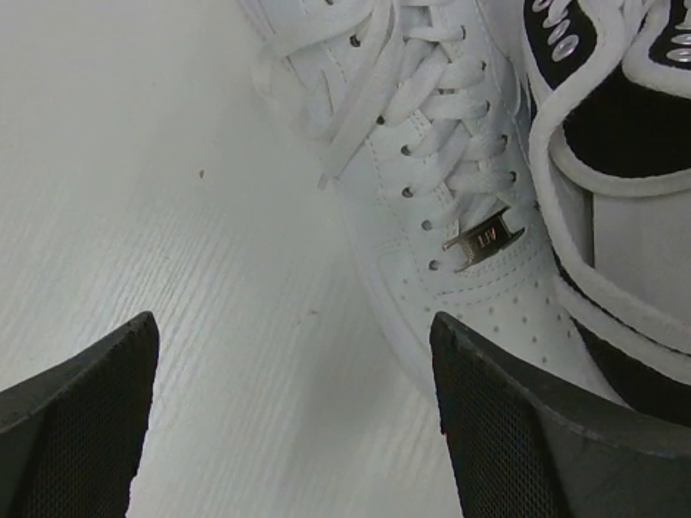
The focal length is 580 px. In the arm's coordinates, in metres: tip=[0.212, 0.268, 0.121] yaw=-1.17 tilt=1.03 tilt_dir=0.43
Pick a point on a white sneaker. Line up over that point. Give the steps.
White sneaker: pixel (384, 66)
Spot straight below the gripper: (306, 334)
Error right in the image ≈ 0.027 m
Error up in the image ≈ 0.076 m
Image right, in the arm's axes = (cos(yaw), sin(yaw)) = (cos(-1.17), sin(-1.17)) = (0.390, -0.921)
Image up, in the arm's axes = (-sin(yaw), cos(yaw)) = (0.921, 0.390)
Move = error right * image right + error up * image up = 0.027 * (0.390, -0.921) + 0.076 * (0.921, 0.390) = (0.081, 0.005) m
Goal = tip + move = (0.212, 0.268) + (0.081, 0.005) = (0.293, 0.273) m
Length of the move = sqrt(0.081^2 + 0.005^2) = 0.081 m
Lined up before moving (within 0.02 m)? 0.081 >= 0.02, so no
